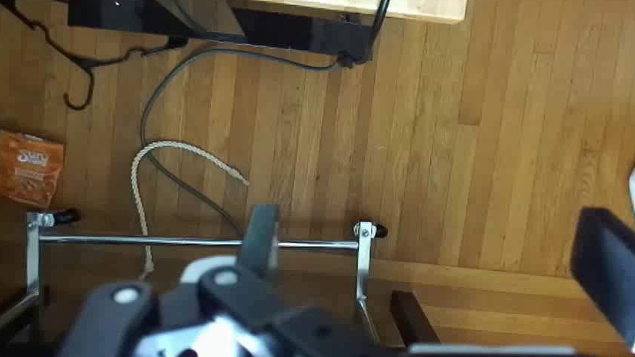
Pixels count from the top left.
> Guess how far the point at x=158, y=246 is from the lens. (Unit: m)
I'd say 1.282 m.
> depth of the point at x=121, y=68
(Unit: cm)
About 122.0 cm.
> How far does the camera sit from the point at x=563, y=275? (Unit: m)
Around 1.362 m.
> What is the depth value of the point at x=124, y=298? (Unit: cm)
The depth is 10.6 cm.
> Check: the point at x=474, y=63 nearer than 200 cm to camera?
Yes.
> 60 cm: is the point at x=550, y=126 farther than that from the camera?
Yes.
